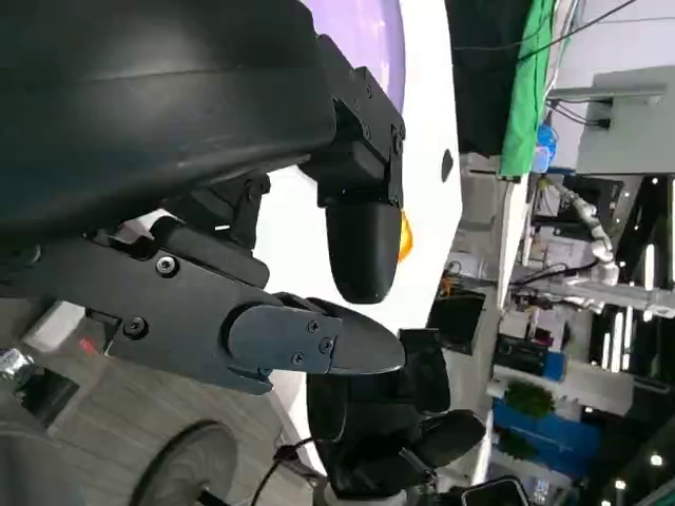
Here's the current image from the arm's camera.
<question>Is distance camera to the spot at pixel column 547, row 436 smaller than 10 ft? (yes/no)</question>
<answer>no</answer>
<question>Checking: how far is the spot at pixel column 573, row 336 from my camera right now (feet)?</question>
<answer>In camera coordinates, the spot at pixel column 573, row 336 has a depth of 14.4 ft.</answer>
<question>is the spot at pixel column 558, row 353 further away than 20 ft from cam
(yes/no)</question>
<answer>no</answer>
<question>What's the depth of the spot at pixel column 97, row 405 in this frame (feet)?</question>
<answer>The camera depth at the spot at pixel column 97, row 405 is 3.1 ft.</answer>
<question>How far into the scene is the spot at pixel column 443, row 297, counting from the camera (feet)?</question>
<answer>Measured from the camera, the spot at pixel column 443, row 297 is 8.6 ft away.</answer>
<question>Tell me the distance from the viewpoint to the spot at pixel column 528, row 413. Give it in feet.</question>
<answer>From the lens, the spot at pixel column 528, row 413 is about 14.7 ft away.</answer>
